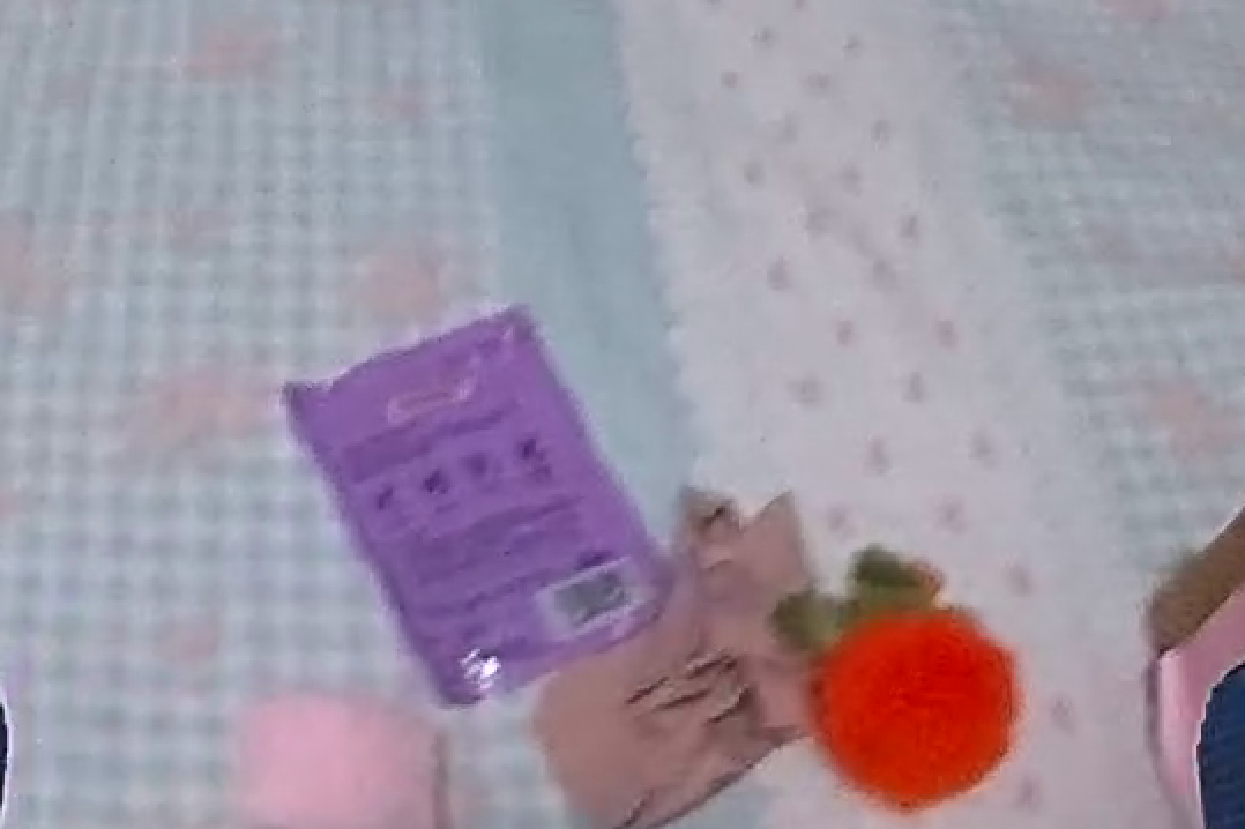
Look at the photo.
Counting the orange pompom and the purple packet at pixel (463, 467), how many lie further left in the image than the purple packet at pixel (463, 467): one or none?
none
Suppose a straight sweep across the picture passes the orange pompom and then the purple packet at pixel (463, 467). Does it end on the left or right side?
left
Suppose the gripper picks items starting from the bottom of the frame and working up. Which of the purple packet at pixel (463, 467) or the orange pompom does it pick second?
the purple packet
